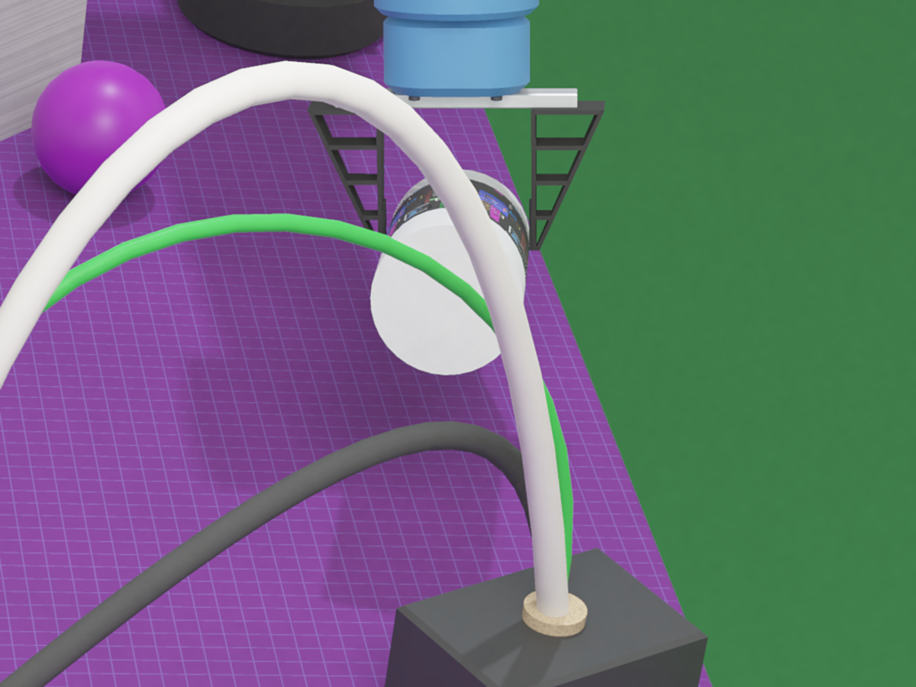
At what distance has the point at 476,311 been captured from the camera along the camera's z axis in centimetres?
147.1

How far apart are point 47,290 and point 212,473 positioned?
424 millimetres

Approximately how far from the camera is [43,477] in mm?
1702

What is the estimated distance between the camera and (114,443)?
68.21 inches

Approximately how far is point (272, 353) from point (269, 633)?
219 millimetres

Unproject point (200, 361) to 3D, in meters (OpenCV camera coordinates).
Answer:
(-0.112, 0.008, 1.801)

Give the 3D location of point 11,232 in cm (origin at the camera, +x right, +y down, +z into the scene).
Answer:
(-20.2, -5.0, 187.8)

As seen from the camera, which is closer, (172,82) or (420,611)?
(420,611)

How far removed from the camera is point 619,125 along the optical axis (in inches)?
163.58

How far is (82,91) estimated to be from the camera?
1.881 m

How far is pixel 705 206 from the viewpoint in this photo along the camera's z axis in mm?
4026

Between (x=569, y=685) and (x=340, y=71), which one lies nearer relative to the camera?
(x=340, y=71)

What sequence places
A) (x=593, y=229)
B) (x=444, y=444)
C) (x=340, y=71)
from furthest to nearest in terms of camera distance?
(x=593, y=229) → (x=444, y=444) → (x=340, y=71)

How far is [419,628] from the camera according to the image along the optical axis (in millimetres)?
1551

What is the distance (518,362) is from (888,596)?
202.5 cm

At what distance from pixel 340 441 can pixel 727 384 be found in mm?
1991

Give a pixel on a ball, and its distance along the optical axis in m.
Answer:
(90, 120), 1.876 m

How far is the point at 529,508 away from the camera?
5.003 ft
